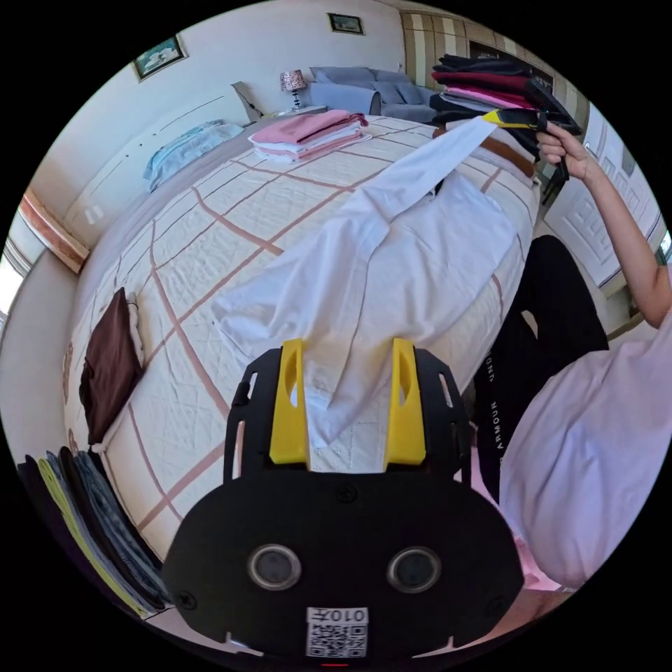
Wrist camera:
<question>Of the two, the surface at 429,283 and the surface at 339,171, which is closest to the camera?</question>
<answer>the surface at 429,283</answer>
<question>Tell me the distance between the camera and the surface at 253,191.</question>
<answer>roughly 39.5 cm</answer>
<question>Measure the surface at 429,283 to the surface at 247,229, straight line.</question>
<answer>roughly 35.0 cm</answer>
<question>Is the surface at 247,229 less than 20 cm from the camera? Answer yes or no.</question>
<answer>no</answer>
